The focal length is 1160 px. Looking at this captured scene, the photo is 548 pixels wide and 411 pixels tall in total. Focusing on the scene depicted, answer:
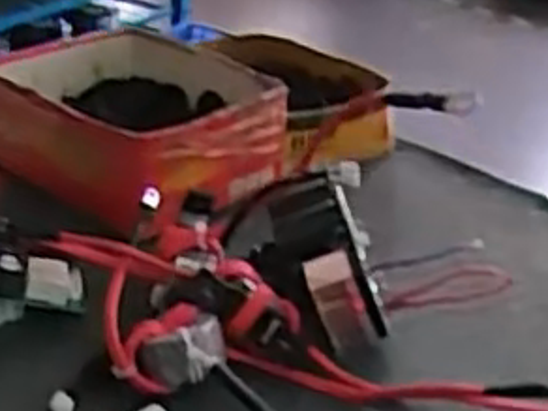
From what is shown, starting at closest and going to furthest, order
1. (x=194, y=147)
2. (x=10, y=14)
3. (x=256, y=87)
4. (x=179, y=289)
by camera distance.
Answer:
(x=179, y=289) < (x=194, y=147) < (x=256, y=87) < (x=10, y=14)

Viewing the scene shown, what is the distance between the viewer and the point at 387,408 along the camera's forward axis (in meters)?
0.886

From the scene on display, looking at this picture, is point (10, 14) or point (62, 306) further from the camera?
point (10, 14)

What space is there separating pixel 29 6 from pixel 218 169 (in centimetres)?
168.5

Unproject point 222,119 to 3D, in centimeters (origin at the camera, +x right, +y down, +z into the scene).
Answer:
(-4.7, -7.9, 105.5)

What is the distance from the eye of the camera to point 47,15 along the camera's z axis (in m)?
2.748

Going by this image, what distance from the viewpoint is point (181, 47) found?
1206 millimetres

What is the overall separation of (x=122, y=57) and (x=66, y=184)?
0.645ft

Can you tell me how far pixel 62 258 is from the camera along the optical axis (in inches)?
37.73

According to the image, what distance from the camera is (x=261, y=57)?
134.4cm

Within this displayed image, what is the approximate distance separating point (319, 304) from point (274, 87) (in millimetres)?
265

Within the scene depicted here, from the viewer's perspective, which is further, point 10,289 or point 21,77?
point 21,77

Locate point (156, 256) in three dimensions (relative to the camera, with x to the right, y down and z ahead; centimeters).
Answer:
(-9.6, 4.2, 95.6)

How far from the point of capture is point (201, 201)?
0.958 metres

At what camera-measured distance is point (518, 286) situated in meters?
1.041

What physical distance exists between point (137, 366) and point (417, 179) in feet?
1.679

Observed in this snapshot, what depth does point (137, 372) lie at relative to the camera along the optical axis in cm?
84.6

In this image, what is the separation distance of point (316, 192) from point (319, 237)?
0.050m

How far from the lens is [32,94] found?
1.064 meters

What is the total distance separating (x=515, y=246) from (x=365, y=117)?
0.724ft

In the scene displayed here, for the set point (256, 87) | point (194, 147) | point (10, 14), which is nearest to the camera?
point (194, 147)

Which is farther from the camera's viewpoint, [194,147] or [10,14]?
[10,14]

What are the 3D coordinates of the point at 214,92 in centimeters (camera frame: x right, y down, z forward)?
(-6.0, -11.5, 118.4)
